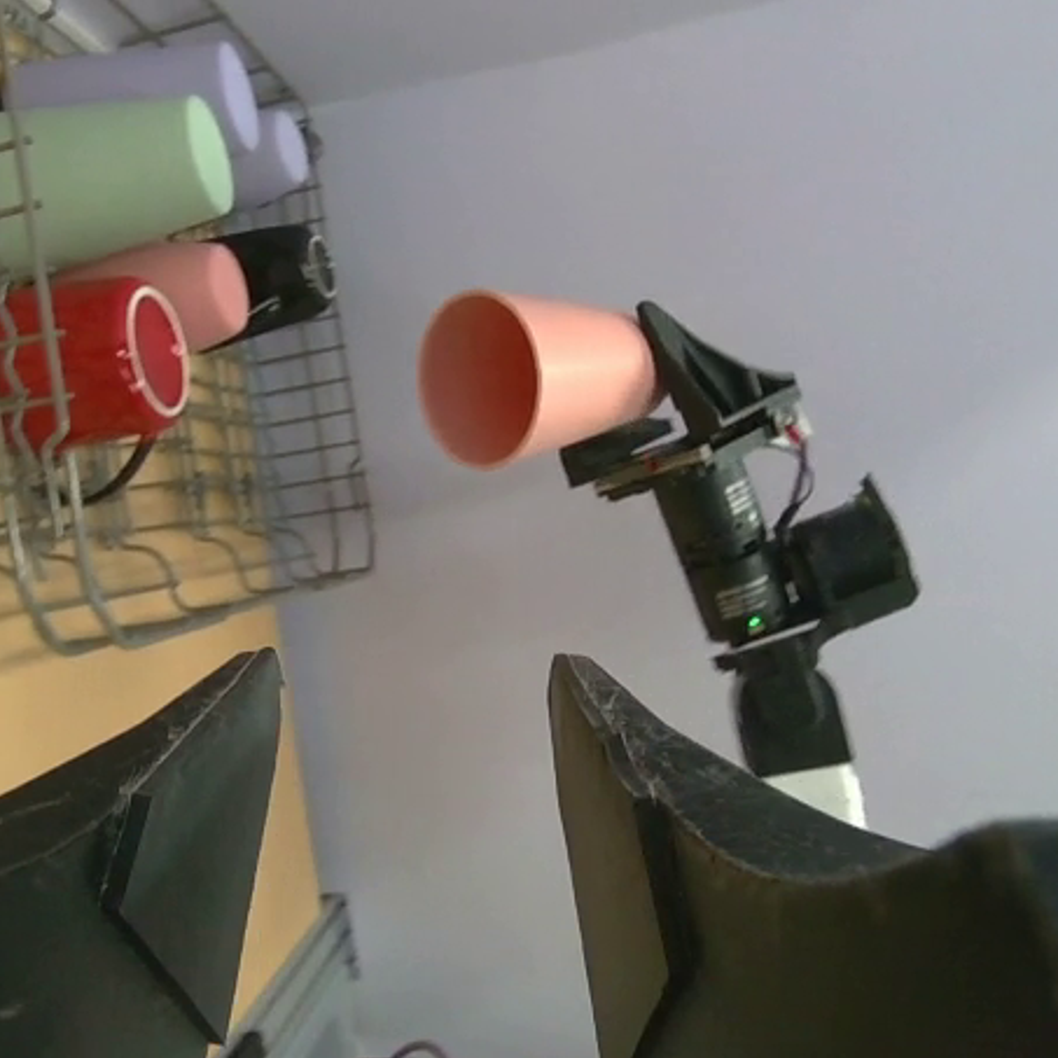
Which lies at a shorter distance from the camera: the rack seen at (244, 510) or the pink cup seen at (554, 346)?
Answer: pink cup
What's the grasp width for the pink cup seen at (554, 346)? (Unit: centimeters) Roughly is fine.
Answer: 8
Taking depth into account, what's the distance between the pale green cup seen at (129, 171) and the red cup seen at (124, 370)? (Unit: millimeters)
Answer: 101
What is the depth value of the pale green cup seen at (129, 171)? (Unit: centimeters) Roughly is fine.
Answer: 46
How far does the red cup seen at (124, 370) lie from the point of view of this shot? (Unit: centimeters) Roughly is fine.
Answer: 46
